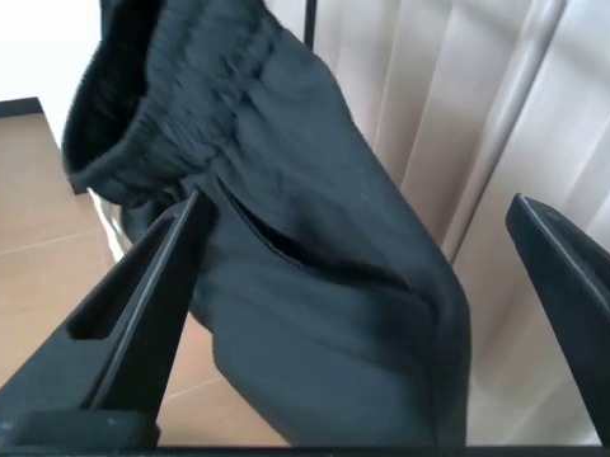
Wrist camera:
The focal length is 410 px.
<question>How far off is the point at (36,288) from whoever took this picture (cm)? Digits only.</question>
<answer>136</answer>
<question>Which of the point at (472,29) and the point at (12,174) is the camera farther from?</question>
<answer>point at (12,174)</answer>
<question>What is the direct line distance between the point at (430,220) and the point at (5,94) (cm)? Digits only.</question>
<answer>202</answer>
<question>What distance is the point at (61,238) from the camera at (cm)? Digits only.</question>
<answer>153</answer>
